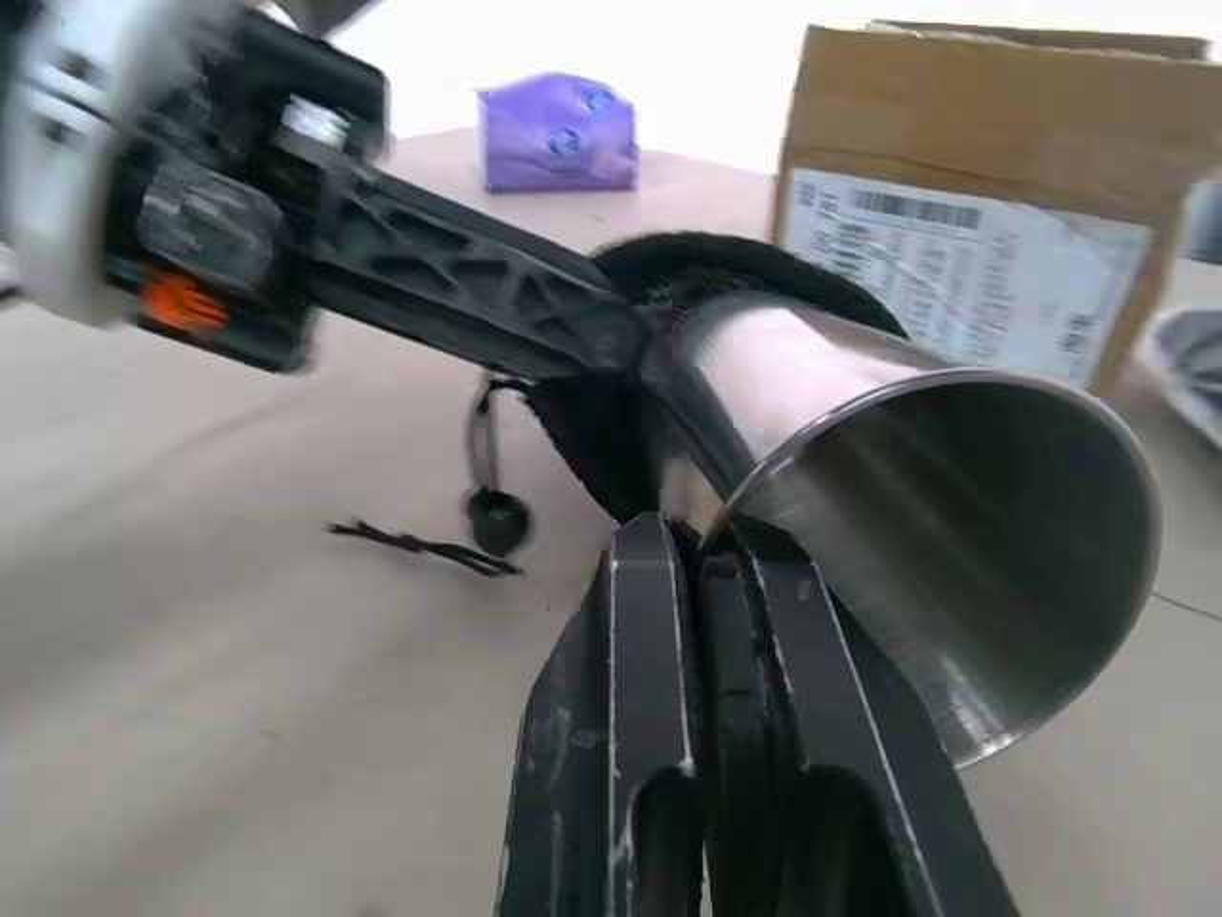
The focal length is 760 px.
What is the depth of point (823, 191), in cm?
28.4
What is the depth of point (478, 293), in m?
0.136
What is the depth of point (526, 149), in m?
0.506
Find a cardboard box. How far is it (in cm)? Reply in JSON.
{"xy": [991, 170], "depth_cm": 25.2}
